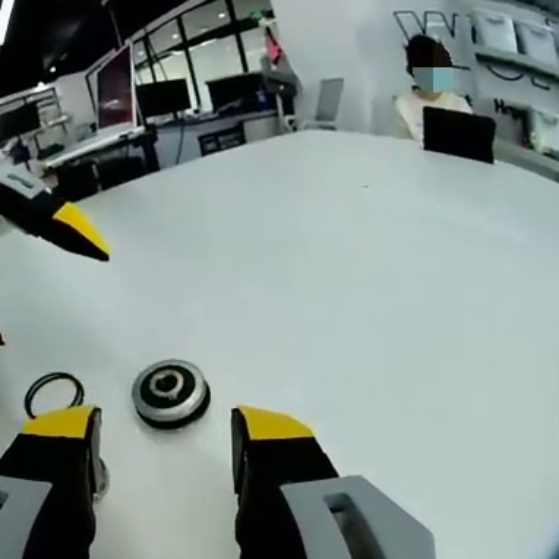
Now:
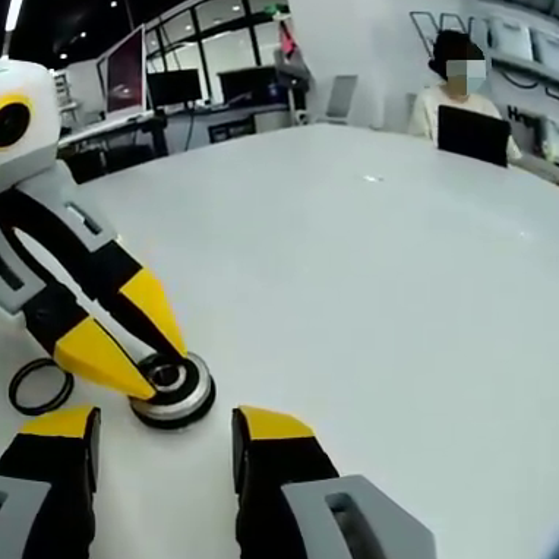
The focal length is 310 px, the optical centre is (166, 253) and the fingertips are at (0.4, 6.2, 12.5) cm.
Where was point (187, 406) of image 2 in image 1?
[185, 408]
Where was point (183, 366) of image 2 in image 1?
[180, 373]
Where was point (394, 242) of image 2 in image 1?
[379, 247]
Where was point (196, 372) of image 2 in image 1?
[192, 378]
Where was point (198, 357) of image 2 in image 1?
[193, 365]
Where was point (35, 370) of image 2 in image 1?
[49, 383]
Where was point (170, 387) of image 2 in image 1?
[170, 391]
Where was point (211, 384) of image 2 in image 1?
[206, 388]
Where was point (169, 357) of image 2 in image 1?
[167, 365]
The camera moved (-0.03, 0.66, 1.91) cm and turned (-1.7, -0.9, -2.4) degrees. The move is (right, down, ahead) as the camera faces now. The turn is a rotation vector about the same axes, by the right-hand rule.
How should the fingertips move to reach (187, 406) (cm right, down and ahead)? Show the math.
Match in image 1: (185, 408)
Lens distortion: too large to triangulate
Estimated depth ≈ 12.6 cm
Right of the camera ≈ 0.9 cm
Down from the camera ≈ 6.8 cm
From the fingertips = (right, down, depth) - fingertips = (0.9, 6.8, 12.6) - (0.4, 6.2, 12.5) = (0.5, 0.6, 0.1) cm
If I closed now, would that point be between the fingertips? yes
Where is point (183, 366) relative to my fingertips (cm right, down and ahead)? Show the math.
Match in image 1: (180, 373)
Lens distortion: small
Corrected for the turn = (180, 373) rotated by (1.7, 0.9, 2.4) degrees = (180, 363)
Disparity in x = 180 - 183 = -3 px, too small to triangulate
Estimated depth ≈ 14.5 cm
Right of the camera ≈ 0.8 cm
Down from the camera ≈ 5.6 cm
From the fingertips = (right, down, depth) - fingertips = (0.8, 5.6, 14.5) - (0.4, 6.2, 12.5) = (0.4, -0.6, 2.0) cm
If I closed now, would that point be between the fingertips? no
